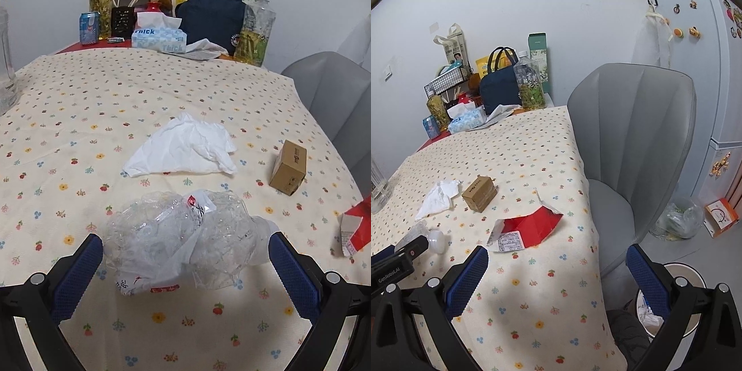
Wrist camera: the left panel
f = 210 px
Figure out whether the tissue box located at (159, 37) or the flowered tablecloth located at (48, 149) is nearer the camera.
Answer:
The flowered tablecloth.
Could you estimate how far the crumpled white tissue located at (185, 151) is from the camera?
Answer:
7 inches.
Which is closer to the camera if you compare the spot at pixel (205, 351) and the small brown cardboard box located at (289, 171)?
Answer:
The spot at pixel (205, 351).
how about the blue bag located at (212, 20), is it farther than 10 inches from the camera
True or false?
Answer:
True.
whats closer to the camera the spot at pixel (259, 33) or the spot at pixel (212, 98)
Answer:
The spot at pixel (212, 98).
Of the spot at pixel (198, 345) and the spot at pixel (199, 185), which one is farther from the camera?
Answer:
The spot at pixel (199, 185).
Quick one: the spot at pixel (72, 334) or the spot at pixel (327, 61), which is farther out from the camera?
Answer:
The spot at pixel (327, 61).
